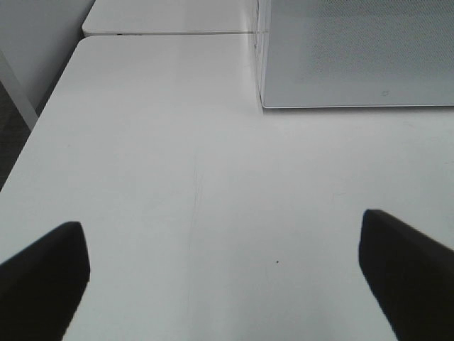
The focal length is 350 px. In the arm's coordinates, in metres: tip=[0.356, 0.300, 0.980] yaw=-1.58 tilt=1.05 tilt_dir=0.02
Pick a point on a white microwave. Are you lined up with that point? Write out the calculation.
White microwave: at (327, 52)
Where the gripper would land if lowered vertically: below the image
Error right in the image ≈ 0.132 m
Error up in the image ≈ 0.348 m
Image right, in the arm's axes = (cos(yaw), sin(yaw)) = (cos(-1.58), sin(-1.58)) = (-0.009, -1.000)
Image up, in the arm's axes = (-sin(yaw), cos(yaw)) = (1.000, -0.009)
Move = error right × image right + error up × image up = 0.132 × (-0.009, -1.000) + 0.348 × (1.000, -0.009) = (0.347, -0.135) m
Target = tip + move = (0.356, 0.300) + (0.347, -0.135) = (0.703, 0.165) m
Length of the move = √(0.347² + (-0.135)²) = 0.372 m
Lined up (within 0.02 m)? 0.372 ≥ 0.02, so no
